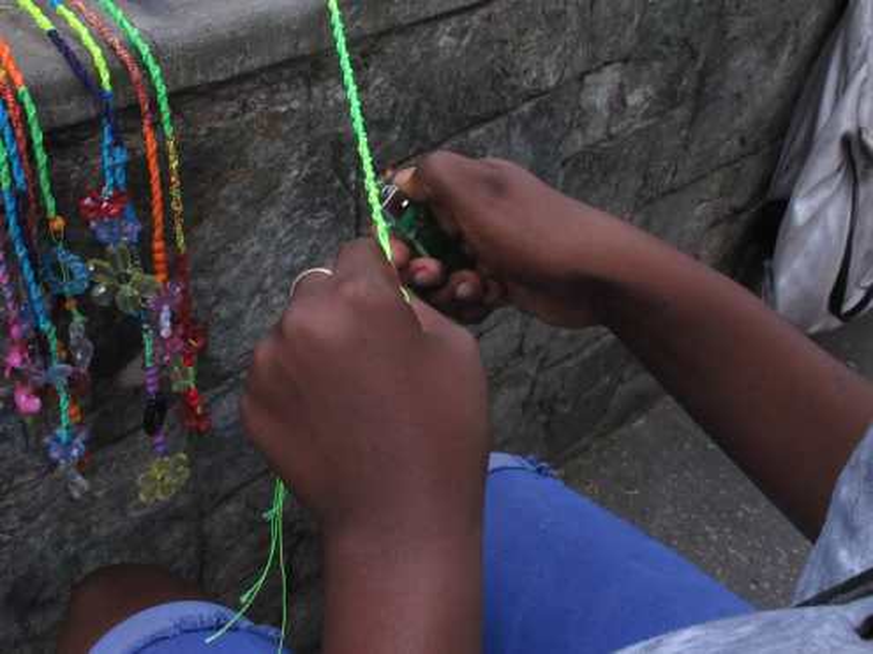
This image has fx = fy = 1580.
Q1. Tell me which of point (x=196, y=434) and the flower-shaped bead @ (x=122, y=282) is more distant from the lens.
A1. Point (x=196, y=434)

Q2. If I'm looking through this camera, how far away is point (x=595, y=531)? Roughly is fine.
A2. 72 cm

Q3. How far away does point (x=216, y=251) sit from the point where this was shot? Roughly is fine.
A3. 69 cm

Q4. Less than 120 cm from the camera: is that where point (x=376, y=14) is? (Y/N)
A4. Y

